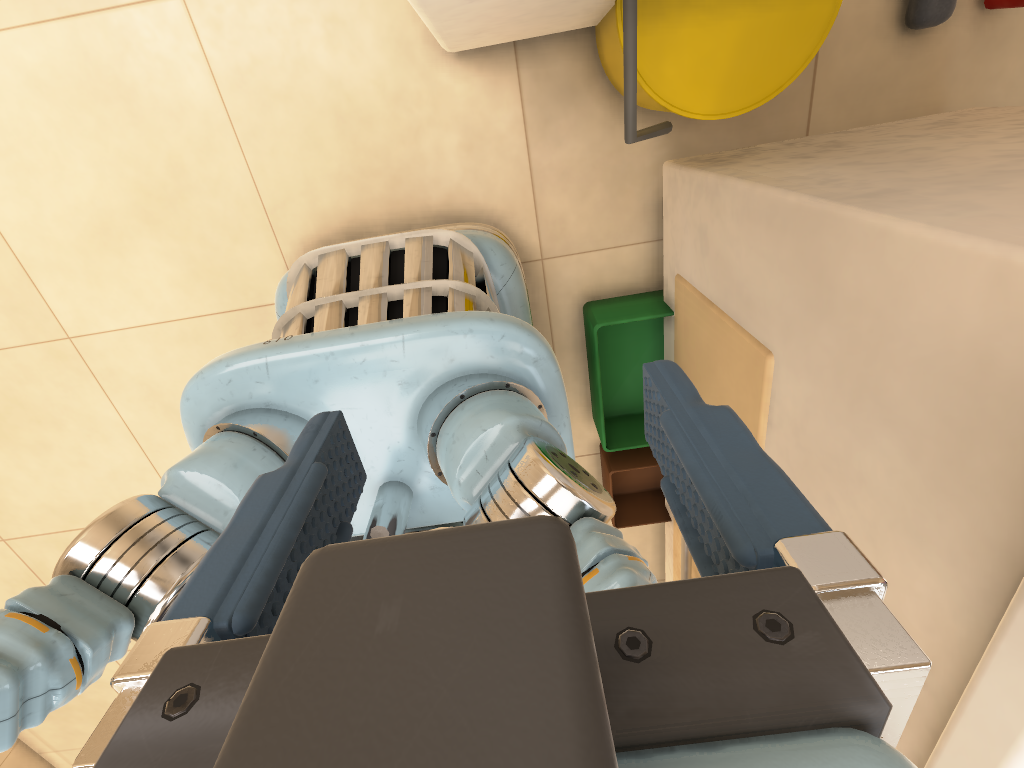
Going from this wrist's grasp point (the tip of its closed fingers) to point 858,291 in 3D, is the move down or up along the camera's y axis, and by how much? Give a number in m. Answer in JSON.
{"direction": "up", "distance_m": 0.088}

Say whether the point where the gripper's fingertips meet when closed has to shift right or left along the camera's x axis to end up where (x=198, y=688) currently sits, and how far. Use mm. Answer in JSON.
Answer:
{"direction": "left", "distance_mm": 38}

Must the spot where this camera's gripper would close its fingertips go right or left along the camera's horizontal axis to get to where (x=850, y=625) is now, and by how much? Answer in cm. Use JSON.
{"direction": "right", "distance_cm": 5.4}

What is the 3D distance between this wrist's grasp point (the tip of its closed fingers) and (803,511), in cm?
9.1

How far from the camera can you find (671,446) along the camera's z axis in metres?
0.13

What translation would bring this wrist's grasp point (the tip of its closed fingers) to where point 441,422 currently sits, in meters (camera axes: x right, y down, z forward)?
(-0.078, 0.033, 0.410)

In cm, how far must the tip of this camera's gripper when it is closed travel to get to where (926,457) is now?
36.2

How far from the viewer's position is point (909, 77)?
32.70 inches

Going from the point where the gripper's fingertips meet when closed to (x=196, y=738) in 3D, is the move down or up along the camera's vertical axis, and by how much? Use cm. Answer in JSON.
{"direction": "down", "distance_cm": 3.2}

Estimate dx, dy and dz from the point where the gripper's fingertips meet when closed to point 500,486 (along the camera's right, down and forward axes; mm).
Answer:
(-6, 83, 295)

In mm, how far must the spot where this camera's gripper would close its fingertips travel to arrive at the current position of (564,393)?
476

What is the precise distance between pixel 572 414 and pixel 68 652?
0.92 metres

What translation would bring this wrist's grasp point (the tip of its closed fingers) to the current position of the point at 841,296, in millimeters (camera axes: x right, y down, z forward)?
(288, -88, 257)

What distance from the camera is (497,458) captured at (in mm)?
506

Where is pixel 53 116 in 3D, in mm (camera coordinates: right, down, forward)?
(-778, -454, 819)

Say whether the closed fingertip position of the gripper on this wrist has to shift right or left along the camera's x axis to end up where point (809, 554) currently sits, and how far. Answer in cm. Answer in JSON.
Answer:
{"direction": "right", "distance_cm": 5.3}

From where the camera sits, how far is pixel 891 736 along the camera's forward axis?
72 millimetres

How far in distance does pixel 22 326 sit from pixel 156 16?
68.5 cm

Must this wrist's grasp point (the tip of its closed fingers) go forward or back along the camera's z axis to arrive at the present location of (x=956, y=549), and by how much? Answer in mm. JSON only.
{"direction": "forward", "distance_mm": 177}

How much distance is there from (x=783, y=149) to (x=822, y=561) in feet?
2.71
